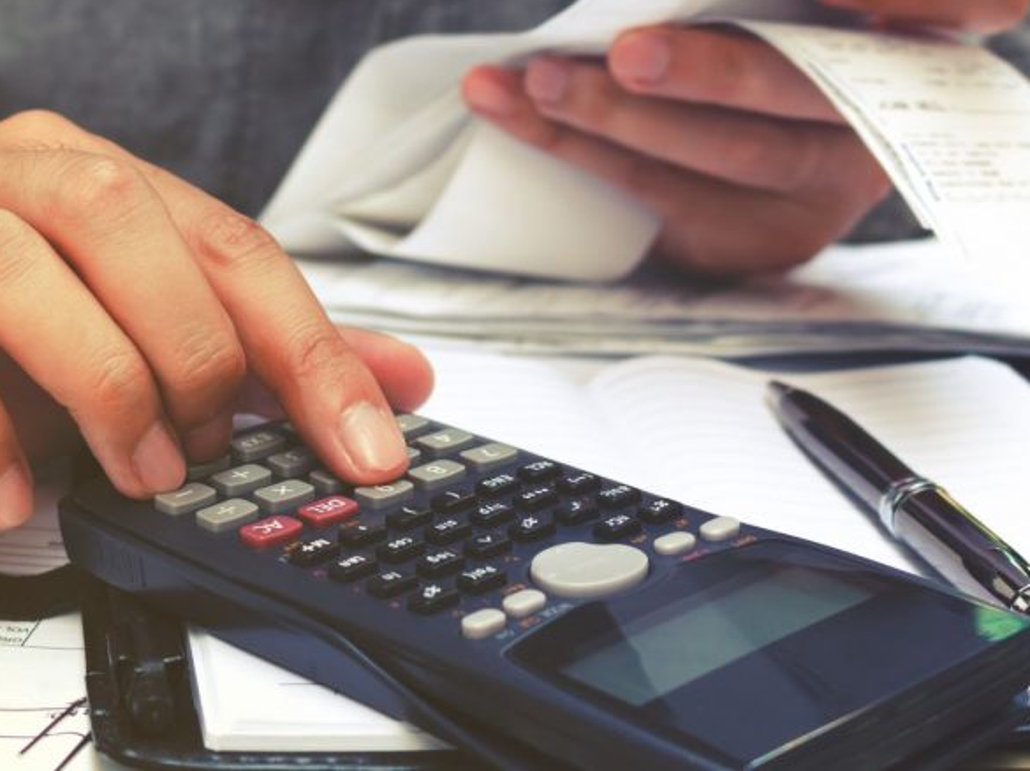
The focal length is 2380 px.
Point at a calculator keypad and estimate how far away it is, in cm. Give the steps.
Position in the image: (441, 523)
Opposite edges: (159, 495), (728, 539)
Size in pixels = √((728 - 159)² + (539 - 495)²) = 571 px
Actual size ≈ 10.8 cm
Depth = focal length · actual size / size in pixels = 2380 · 10.8 / 571 = 45.0 cm
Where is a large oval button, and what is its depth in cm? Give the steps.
Position in the image: (588, 569)
Opposite edges: (530, 571), (648, 567)
Size in pixels = √((648 - 530)² + (571 - 567)²) = 118 px
Actual size ≈ 2.1 cm
Depth = focal length · actual size / size in pixels = 2380 · 2.1 / 118 = 42.4 cm
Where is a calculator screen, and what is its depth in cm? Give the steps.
Position in the image: (708, 631)
Opposite edges: (557, 675), (856, 580)
Size in pixels = √((856 - 557)² + (675 - 580)²) = 314 px
Actual size ≈ 5.5 cm
Depth = focal length · actual size / size in pixels = 2380 · 5.5 / 314 = 41.7 cm
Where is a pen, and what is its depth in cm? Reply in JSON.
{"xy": [918, 511], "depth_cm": 47.4}
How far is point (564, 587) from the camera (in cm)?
42.6
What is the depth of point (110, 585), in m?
0.462
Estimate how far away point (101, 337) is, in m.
0.465
